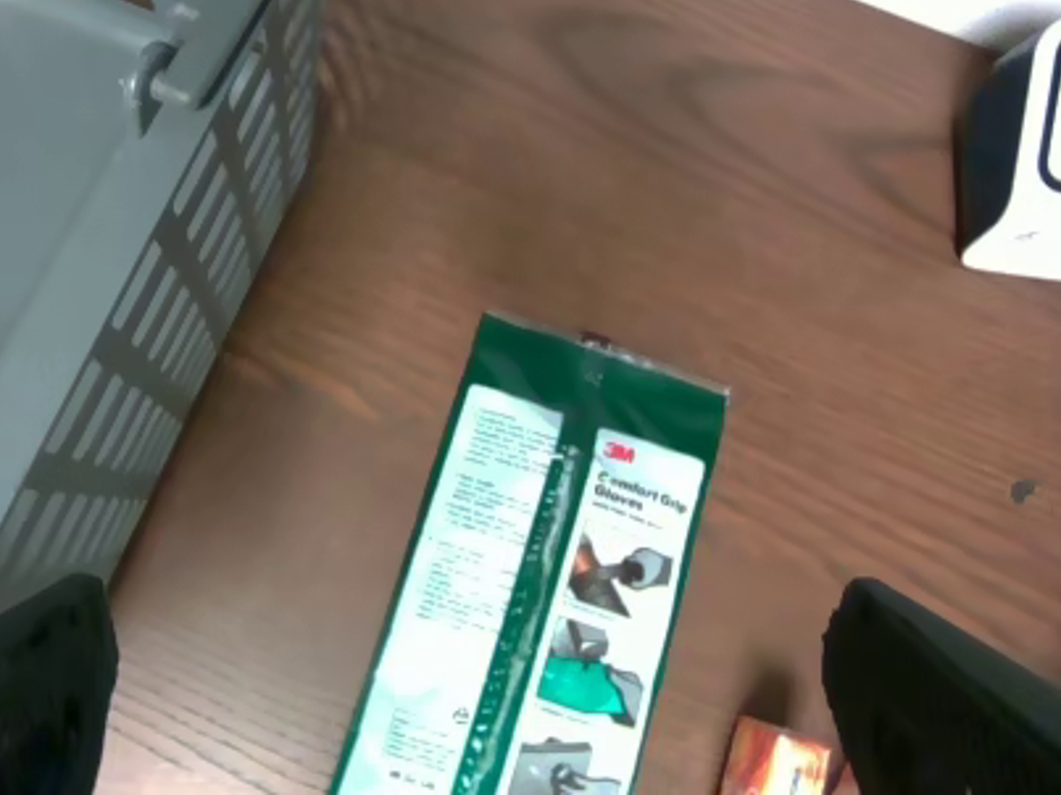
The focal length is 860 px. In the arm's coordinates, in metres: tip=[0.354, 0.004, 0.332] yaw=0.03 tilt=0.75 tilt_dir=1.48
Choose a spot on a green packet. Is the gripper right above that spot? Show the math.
Green packet: at (514, 685)
Where the gripper would land: (379, 581)
Error right in the picture ≈ 0.066 m
Error up in the picture ≈ -0.047 m
Picture right, in the arm's axes = (cos(yaw), sin(yaw)) = (cos(0.03), sin(0.03)) = (1.000, 0.030)
Picture up, in the arm's axes = (-sin(yaw), cos(yaw)) = (-0.030, 1.000)
Move = error right * picture right + error up * picture up = 0.066 * (1.000, 0.030) + (-0.047) * (-0.030, 1.000) = (0.067, -0.045) m
New position = tip + move = (0.354, 0.004) + (0.067, -0.045) = (0.421, -0.041) m
Distance to move = sqrt(0.067^2 + (-0.045)^2) = 0.081 m
Lined up (within 0.02 m)? 0.081 >= 0.02, so no
